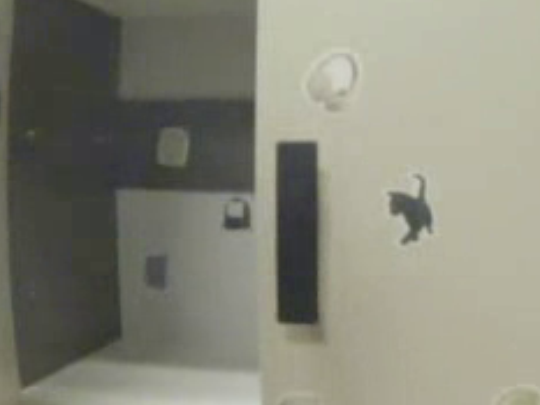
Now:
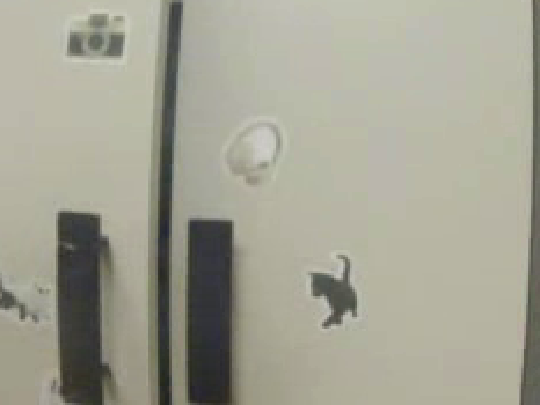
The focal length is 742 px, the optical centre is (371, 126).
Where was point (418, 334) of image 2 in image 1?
[488, 254]
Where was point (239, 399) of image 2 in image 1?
[325, 321]
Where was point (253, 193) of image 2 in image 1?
[334, 119]
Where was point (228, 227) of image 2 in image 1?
[313, 149]
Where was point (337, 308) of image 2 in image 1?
[414, 226]
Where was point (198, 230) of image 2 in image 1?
[285, 152]
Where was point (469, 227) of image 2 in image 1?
[531, 152]
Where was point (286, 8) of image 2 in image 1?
out of view
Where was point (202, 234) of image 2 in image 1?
[290, 156]
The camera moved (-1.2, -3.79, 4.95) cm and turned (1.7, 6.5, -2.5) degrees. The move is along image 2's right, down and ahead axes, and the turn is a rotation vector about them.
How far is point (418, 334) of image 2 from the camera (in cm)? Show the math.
In image 1: (488, 254)
Lens distortion: too large to triangulate
Estimated depth ≈ 51.1 cm
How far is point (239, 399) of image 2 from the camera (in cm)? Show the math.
In image 1: (325, 321)
Lens distortion: too large to triangulate
Estimated depth ≈ 50.0 cm
